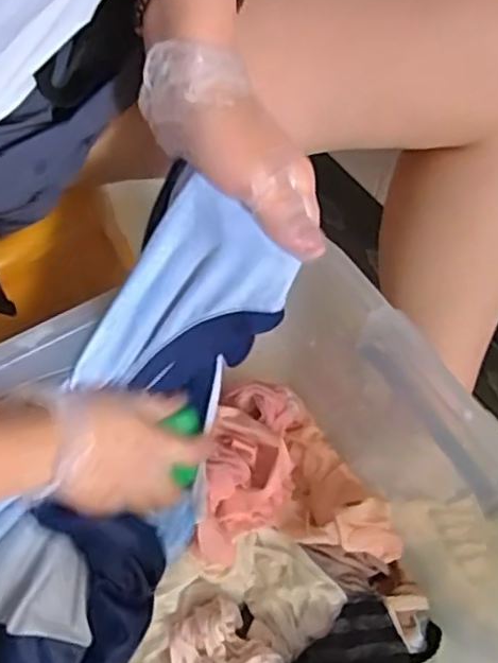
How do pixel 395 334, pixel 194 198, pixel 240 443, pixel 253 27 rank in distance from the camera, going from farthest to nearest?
pixel 240 443 → pixel 395 334 → pixel 253 27 → pixel 194 198

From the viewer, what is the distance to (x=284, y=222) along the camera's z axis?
34.5 centimetres

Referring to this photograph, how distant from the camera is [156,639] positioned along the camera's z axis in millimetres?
524

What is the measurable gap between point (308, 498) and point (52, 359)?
0.263 metres

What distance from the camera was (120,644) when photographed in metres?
0.492

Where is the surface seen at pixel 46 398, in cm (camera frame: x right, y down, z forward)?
(-12.8, 4.2, 42.6)

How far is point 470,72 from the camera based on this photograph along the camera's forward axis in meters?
0.399

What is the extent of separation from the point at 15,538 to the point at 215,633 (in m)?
0.164

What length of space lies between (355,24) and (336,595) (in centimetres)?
41.5

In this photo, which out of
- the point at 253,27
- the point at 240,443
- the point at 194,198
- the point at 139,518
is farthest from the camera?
the point at 240,443

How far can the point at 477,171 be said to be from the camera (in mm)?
435

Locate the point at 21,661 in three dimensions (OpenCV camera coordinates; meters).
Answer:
(-0.164, 0.238, 0.487)

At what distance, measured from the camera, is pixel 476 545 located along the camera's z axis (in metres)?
0.568

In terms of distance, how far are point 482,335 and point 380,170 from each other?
223mm

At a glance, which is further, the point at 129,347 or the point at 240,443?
the point at 240,443

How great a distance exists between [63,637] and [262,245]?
0.337 m

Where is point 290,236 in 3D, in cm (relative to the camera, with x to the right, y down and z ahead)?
(2.1, -5.0, 35.0)

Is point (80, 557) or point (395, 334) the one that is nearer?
point (395, 334)

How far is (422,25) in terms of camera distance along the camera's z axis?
0.394m

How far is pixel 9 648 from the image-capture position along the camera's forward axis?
1.604 feet

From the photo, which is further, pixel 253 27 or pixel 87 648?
pixel 87 648

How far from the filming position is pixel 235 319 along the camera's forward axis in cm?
40.9

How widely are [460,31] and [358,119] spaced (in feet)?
0.242
